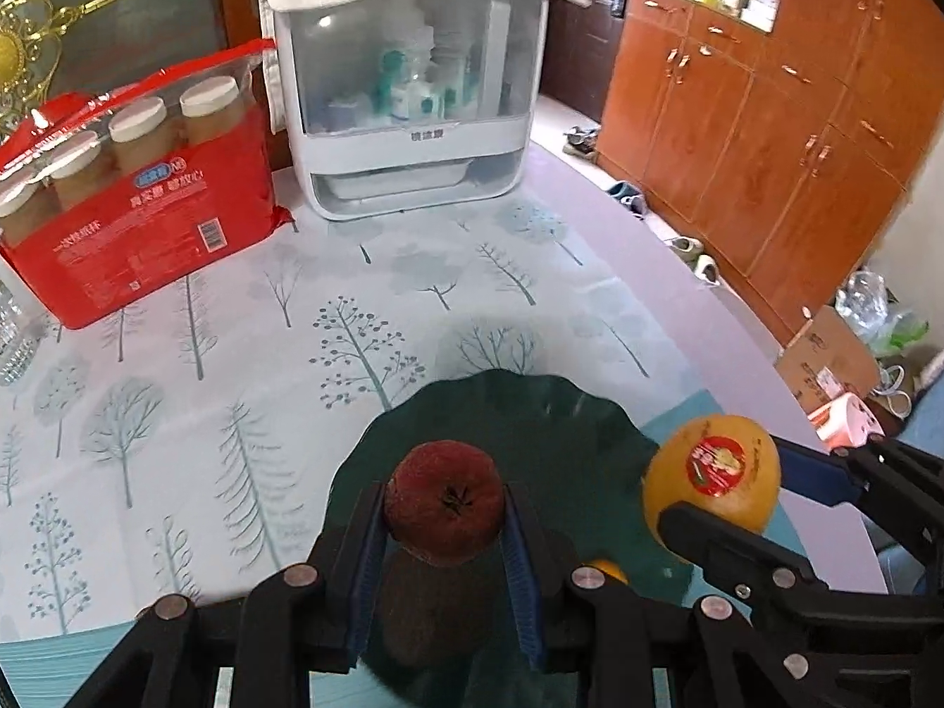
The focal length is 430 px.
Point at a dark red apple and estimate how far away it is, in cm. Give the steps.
Pixel: (444, 499)
Edge pixels: (419, 556), (474, 446)
Apparent size = √((474 − 419)² + (556 − 446)²) = 123 px
Actual size ≈ 3.2 cm
Distance = focal length × actual size / apparent size = 430 × 3.2 / 123 = 11.2 cm
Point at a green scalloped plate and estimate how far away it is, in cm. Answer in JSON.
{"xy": [573, 448], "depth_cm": 29.4}
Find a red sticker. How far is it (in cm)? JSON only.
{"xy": [714, 467], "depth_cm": 11.3}
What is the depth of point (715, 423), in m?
0.123
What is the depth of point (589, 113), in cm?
229.2
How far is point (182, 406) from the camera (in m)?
0.317
